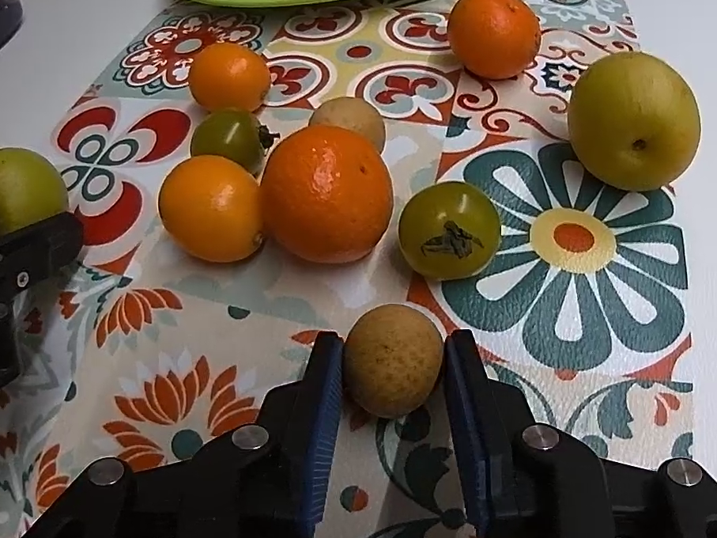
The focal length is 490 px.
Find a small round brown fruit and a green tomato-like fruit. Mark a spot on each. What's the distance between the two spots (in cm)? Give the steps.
Small round brown fruit: at (393, 366), depth ≈ 10.7 cm
Green tomato-like fruit: at (448, 230), depth ≈ 13.0 cm
Difference in the image plane ≈ 3.4 cm
Depth difference = 13.0 - 10.7 = 2.3 cm
Straight-line distance = sqrt(difference in the image plane^2 + depth difference^2) = sqrt(3.4^2 + 2.3^2) = 4.1 cm
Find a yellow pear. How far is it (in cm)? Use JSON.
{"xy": [634, 121], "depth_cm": 13.6}
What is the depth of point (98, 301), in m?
0.145
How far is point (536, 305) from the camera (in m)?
0.139
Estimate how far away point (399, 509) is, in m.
0.106
